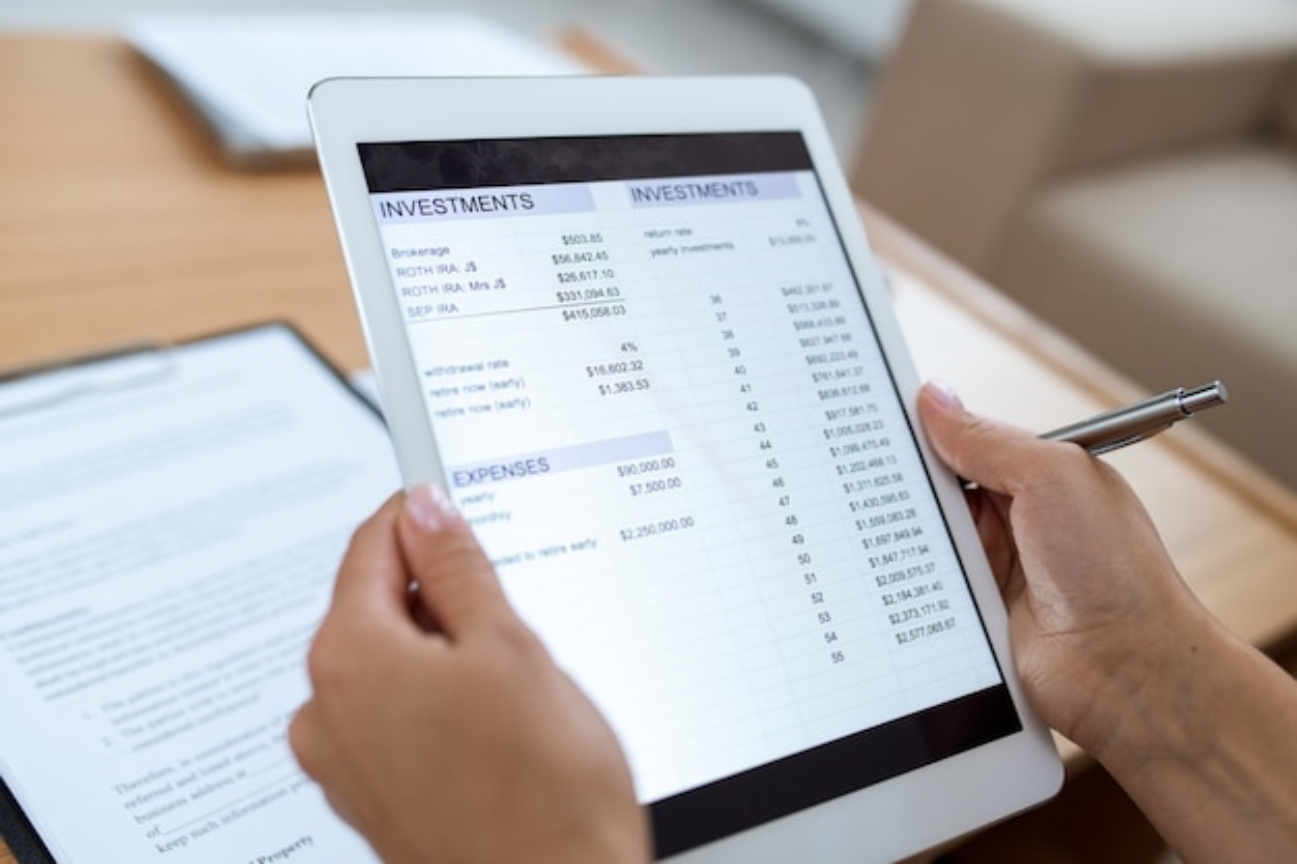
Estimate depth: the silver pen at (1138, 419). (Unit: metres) The camera is 0.459m from the silver pen at (1138, 419).
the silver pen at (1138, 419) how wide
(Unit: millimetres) Around 10mm across.
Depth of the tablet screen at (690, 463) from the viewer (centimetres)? About 42.8cm.
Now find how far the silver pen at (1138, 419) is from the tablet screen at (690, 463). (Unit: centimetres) I get 12.3cm.
